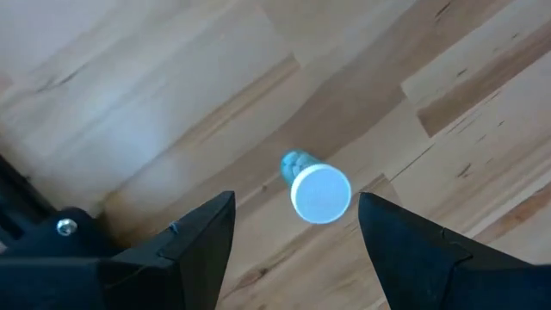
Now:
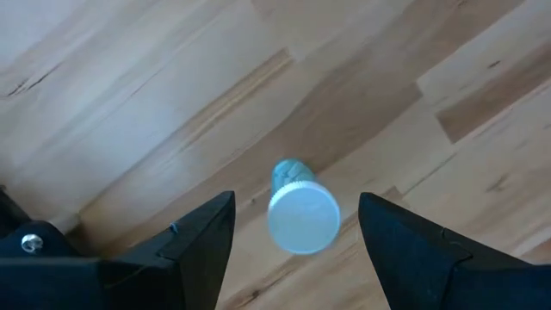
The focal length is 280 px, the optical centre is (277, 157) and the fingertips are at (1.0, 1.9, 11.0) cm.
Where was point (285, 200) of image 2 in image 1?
[307, 179]
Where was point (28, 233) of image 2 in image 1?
[63, 218]
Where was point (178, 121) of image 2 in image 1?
[197, 117]
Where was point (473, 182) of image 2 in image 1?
[446, 170]
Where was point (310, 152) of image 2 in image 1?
[313, 145]
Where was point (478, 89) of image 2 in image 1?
[449, 92]
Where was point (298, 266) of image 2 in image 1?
[302, 245]
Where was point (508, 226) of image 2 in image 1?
[472, 205]
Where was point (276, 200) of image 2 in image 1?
[300, 180]
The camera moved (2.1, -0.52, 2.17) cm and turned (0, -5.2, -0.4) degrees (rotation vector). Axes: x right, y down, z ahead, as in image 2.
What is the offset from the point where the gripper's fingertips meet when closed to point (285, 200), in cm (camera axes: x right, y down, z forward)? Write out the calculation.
Same point in image 1: (307, 179)
Lens distortion: small
Corrected for the turn = (307, 179) rotated by (0, 5.2, 0.4) degrees = (333, 180)
Shift in x = 333 - 285 = 48 px
Pixels from centre = 333 - 277 = 56 px
Depth = (focal length · move right - pixels from centre · move ahead) / shift = (280 · 2.1 - 56 · 2.17) / 48 = (588 - 121.52) / 48 = 466.48 / 48 = 9.7 cm
Right of the camera = (x - centre x) · depth / focal length = (285 - 277) · 9.7 / 280 = 0.3 cm
Down from the camera = (y - centre y) · depth / focal length = (200 - 157) · 9.7 / 280 = 1.5 cm
Offset = (right, down, depth) - fingertips = (0.3, 1.5, 9.7) - (1.0, 1.9, 11.0) = (-0.7, -0.4, -1.3) cm
Between the fingers? yes
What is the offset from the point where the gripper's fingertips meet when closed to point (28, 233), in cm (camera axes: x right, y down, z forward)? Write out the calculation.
Same point in image 1: (63, 218)
Lens distortion: small
Corrected for the turn = (63, 218) rotated by (0, 5.2, 0.4) degrees = (100, 213)
Shift in x = 100 - 28 = 72 px
Pixels from centre = 100 - 277 = -177 px
Depth = (focal length · move right - pixels from centre · move ahead) / shift = (280 · 2.1 - (-177) · 2.17) / 72 = (588 - (-384.09)) / 72 = 972.09 / 72 = 13.5 cm
Right of the camera ≈ -12.2 cm
Down from the camera ≈ 3.7 cm
Offset = (right, down, depth) - fingertips = (-12.2, 3.7, 13.5) - (1.0, 1.9, 11.0) = (-13.2, 1.8, 2.5) cm
Between the fingers? no
